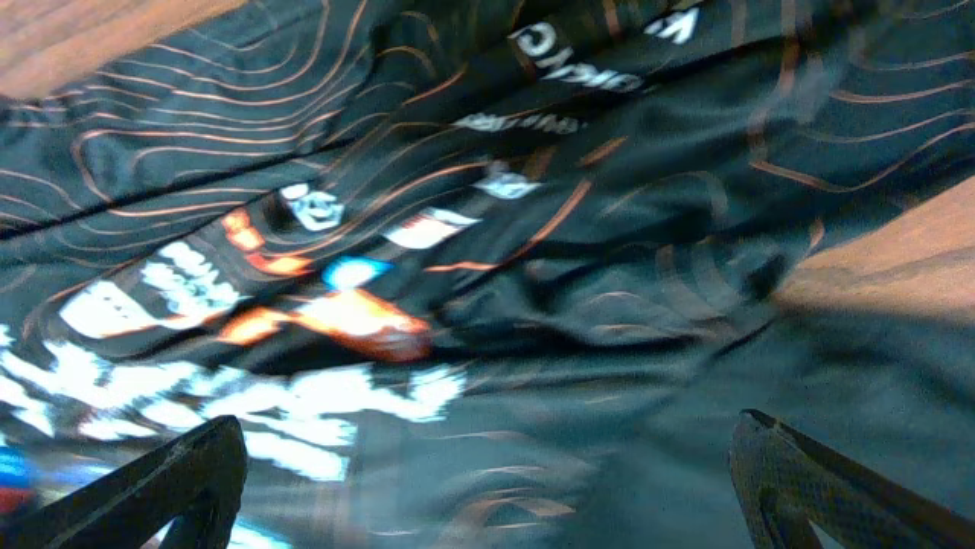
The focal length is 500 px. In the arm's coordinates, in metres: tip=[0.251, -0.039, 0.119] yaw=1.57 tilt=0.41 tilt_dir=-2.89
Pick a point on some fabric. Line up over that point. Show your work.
Fabric: pixel (498, 195)
Spot straight below the gripper: (516, 339)
Error right in the picture ≈ -0.008 m
Error up in the picture ≈ 0.065 m
Picture right, in the arm's axes = (cos(yaw), sin(yaw)) = (cos(1.57), sin(1.57)) = (0.001, 1.000)
Picture up, in the arm's axes = (-sin(yaw), cos(yaw)) = (-1.000, 0.001)
Move = error right · picture right + error up · picture up = -0.008 · (0.001, 1.000) + 0.065 · (-1.000, 0.001) = (-0.065, -0.008) m
New position = tip + move = (0.251, -0.039) + (-0.065, -0.008) = (0.186, -0.047) m
Distance to move = √((-0.065)² + (-0.008)²) = 0.065 m
Lined up before the move (within 0.02 m)? 0.065 ≥ 0.02, so no
